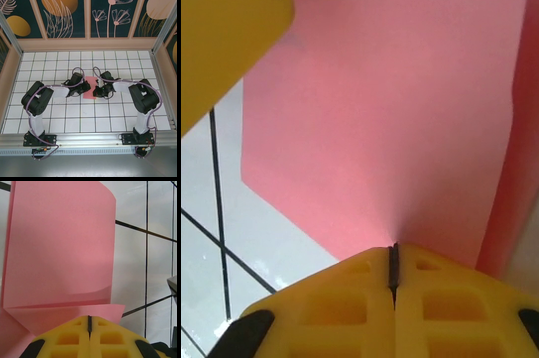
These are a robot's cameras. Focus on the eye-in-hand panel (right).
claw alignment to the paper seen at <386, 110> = Left: 0.00 metres, up: 0.03 metres.
